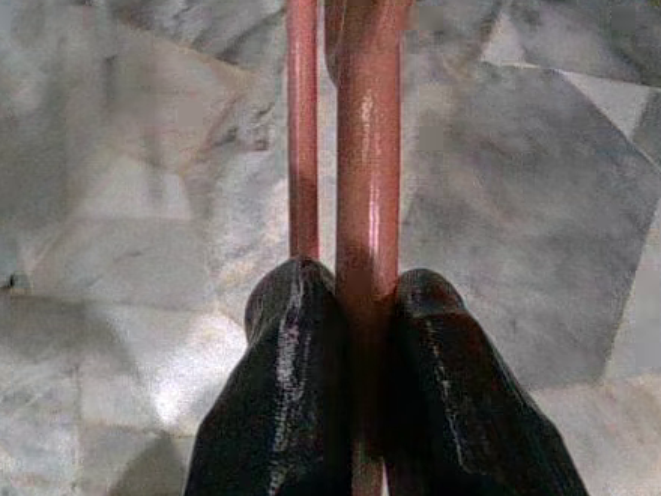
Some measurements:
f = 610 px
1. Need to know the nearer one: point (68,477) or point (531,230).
Point (68,477)
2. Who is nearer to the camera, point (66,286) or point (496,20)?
Point (66,286)
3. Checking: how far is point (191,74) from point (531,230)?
~0.556 metres
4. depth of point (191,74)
~0.938 metres
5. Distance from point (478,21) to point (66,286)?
~0.751 metres
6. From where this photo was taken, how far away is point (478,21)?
~1.001 metres
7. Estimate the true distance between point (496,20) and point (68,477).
~0.915 metres
